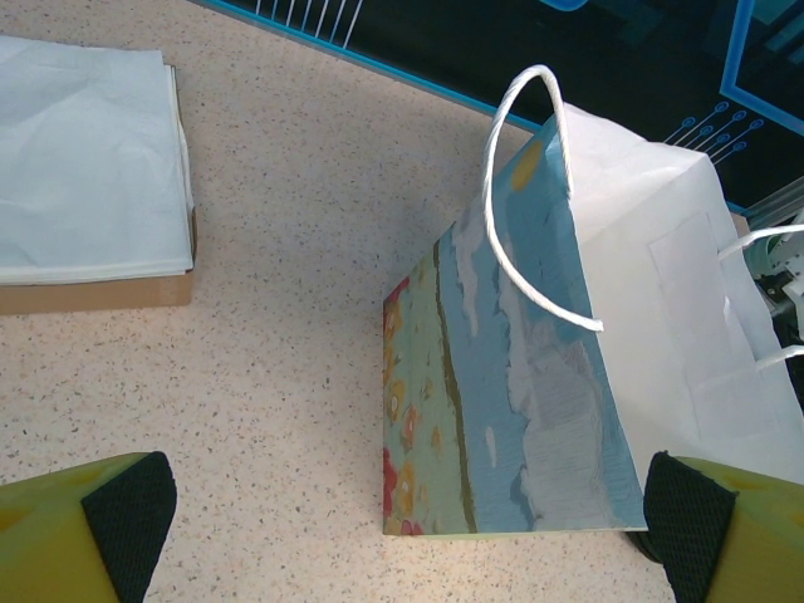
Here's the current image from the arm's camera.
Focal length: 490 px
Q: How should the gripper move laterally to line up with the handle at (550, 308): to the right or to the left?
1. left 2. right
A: 2
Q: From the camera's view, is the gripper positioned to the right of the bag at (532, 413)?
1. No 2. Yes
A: 1
